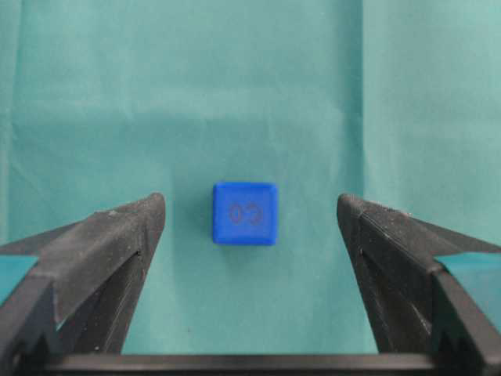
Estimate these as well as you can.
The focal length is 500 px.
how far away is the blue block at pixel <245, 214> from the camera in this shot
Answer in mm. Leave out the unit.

302

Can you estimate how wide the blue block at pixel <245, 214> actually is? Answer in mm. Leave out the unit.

39

